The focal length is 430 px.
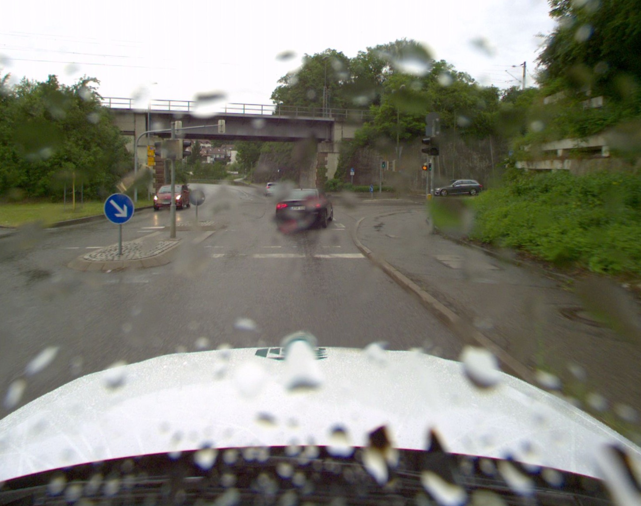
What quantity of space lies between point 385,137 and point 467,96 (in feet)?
29.9

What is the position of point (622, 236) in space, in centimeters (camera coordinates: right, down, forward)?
(441, -30, 680)

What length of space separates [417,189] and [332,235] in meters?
32.9

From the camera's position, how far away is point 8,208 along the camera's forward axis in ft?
79.0

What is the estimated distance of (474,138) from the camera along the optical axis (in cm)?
4416

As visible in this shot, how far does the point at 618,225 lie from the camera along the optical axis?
283 inches

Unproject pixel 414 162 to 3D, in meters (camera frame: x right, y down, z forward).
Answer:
(9.36, -9.16, 43.90)

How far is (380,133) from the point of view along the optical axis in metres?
44.5

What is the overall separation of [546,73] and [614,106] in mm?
2321

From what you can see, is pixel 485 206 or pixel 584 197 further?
pixel 485 206

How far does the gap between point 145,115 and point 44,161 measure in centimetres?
1524

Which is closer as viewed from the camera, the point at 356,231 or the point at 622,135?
the point at 622,135

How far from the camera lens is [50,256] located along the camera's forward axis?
917cm

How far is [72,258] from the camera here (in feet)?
25.7

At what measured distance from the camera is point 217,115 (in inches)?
1683

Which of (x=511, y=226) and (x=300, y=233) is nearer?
(x=511, y=226)

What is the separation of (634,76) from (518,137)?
537 cm

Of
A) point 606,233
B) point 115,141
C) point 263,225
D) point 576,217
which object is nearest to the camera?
point 606,233

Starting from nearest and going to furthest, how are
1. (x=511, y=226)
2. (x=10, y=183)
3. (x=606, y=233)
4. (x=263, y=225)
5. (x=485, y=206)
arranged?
(x=606, y=233)
(x=511, y=226)
(x=485, y=206)
(x=263, y=225)
(x=10, y=183)

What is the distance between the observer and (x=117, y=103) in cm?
3972

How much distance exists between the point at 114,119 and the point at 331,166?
23.3m

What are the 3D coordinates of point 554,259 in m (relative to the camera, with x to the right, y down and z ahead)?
(3.83, 0.04, 7.62)

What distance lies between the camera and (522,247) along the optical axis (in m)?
8.88
